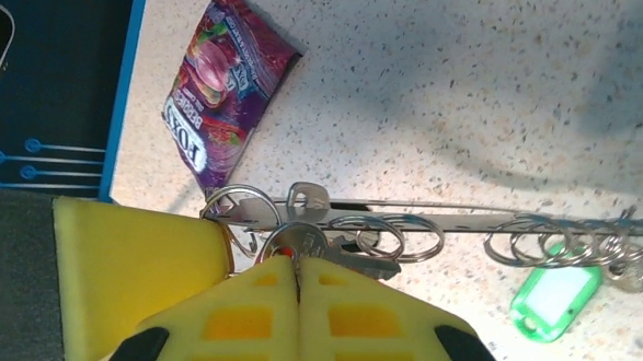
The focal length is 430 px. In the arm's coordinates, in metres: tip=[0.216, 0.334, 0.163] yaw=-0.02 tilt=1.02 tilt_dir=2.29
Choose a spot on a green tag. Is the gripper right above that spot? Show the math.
Green tag: pixel (551, 298)
Where the gripper would land: (543, 247)
Error right in the image ~ -0.001 m
Error up in the image ~ -0.022 m
Image right, in the arm's axes = (cos(yaw), sin(yaw)) = (cos(-0.02), sin(-0.02)) = (1.000, -0.020)
Image up, in the arm's axes = (-sin(yaw), cos(yaw)) = (0.020, 1.000)
Move = error right * image right + error up * image up = -0.001 * (1.000, -0.020) + (-0.022) * (0.020, 1.000) = (-0.001, -0.022) m
Goal = tip + move = (0.216, 0.334) + (-0.001, -0.022) = (0.215, 0.312) m
Length of the move = sqrt((-0.001)**2 + (-0.022)**2) = 0.022 m
Lined up (within 0.02 m)? 0.022 >= 0.02, so no
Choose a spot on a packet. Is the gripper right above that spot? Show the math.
Packet: pixel (234, 66)
Where the gripper would land: (543, 247)
Error right in the image ~ -0.207 m
Error up in the image ~ 0.135 m
Image right, in the arm's axes = (cos(yaw), sin(yaw)) = (cos(-0.02), sin(-0.02)) = (1.000, -0.020)
Image up, in the arm's axes = (-sin(yaw), cos(yaw)) = (0.020, 1.000)
Move = error right * image right + error up * image up = -0.207 * (1.000, -0.020) + 0.135 * (0.020, 1.000) = (-0.204, 0.139) m
Goal = tip + move = (0.216, 0.334) + (-0.204, 0.139) = (0.012, 0.473) m
Length of the move = sqrt((-0.204)**2 + 0.139**2) = 0.247 m
Lined up (within 0.02 m)? 0.247 >= 0.02, so no
